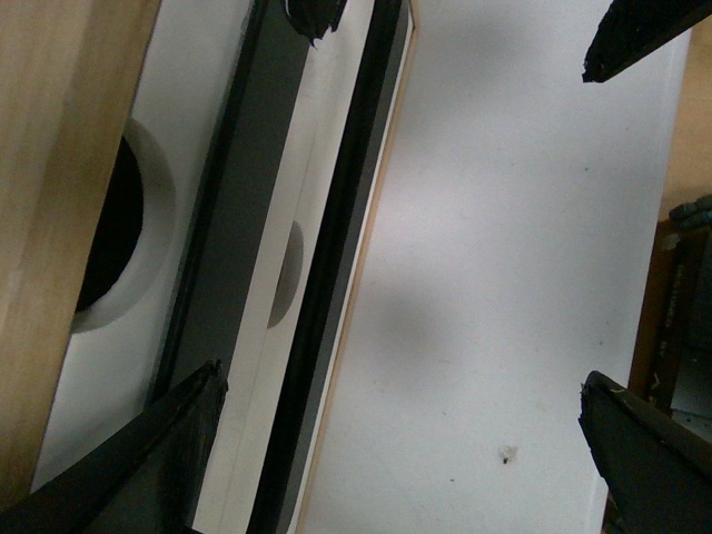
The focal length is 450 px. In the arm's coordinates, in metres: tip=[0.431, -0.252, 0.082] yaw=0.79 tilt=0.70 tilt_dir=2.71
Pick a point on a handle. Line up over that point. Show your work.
Handle: pixel (223, 221)
Going straight down, the gripper lands at: (444, 347)
Gap right in the image ≈ -0.037 m
Gap up in the image ≈ 0.032 m
Image right, in the arm's axes = (cos(yaw), sin(yaw)) = (cos(0.79), sin(0.79)) = (0.704, 0.710)
Image up, in the arm's axes = (-sin(yaw), cos(yaw)) = (-0.710, 0.704)
Move = gap right × image right + gap up × image up = -0.037 × (0.704, 0.710) + 0.032 × (-0.710, 0.704) = (-0.049, -0.004) m
Goal = tip + move = (0.431, -0.252) + (-0.049, -0.004) = (0.382, -0.256) m
Length of the move = √((-0.049)² + (-0.004)²) = 0.049 m
Lined up before moving (within 0.02 m)? 0.049 ≥ 0.02, so no
